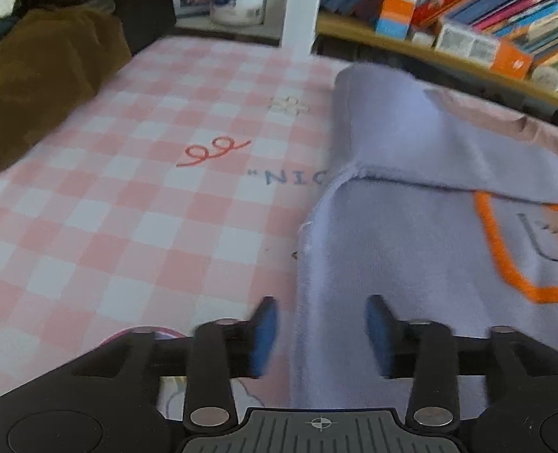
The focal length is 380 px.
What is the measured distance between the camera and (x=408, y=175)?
10.53 inches

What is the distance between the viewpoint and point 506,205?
0.267m

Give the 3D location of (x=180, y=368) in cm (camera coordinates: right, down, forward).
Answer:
(-2.5, 3.5, 8.8)

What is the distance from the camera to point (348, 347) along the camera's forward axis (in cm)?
17.5

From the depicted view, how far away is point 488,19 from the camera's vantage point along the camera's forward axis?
0.430 m

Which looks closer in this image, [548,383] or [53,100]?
[548,383]

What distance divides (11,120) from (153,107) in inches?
5.24

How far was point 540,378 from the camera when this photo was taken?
0.198ft

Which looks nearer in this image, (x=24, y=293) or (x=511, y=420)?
(x=511, y=420)

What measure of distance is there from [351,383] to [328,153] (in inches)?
7.50

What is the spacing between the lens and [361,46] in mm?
540

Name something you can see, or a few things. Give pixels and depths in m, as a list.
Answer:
- pink checked table cover (118,219): 0.229 m
- bookshelf (552,15): 0.391 m

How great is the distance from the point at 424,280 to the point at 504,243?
3.21 inches

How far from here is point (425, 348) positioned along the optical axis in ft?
0.272

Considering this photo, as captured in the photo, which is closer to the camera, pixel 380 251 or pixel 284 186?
pixel 380 251

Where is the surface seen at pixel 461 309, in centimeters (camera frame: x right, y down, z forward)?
(10.2, 4.8, 19.5)

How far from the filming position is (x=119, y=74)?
1.214 feet

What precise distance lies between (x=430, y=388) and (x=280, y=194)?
0.203 meters
